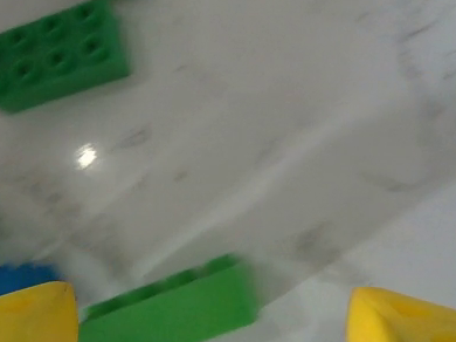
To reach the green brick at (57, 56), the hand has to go left.
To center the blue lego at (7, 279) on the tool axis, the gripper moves 7.6cm left and 4.9cm down.
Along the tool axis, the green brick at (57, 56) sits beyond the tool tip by 12.1cm.
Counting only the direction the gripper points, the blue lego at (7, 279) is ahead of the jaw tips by 6.2cm.
